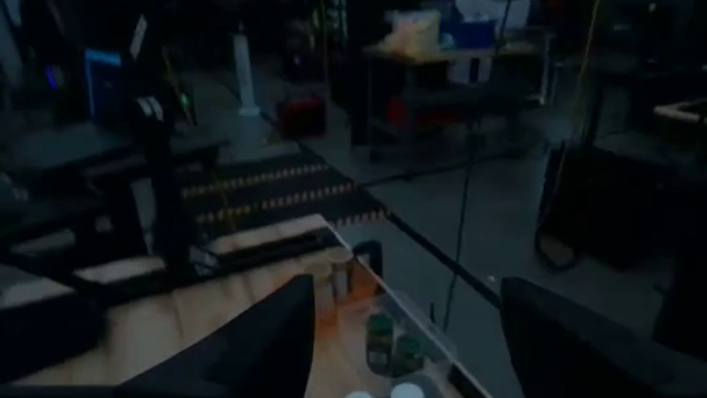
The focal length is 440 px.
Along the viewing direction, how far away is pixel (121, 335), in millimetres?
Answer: 867 mm.
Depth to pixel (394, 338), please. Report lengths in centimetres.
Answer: 76.8 cm.
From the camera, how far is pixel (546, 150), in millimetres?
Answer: 4116 mm.
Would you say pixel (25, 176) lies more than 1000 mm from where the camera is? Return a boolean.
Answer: True
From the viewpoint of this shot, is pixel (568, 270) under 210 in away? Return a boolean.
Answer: True
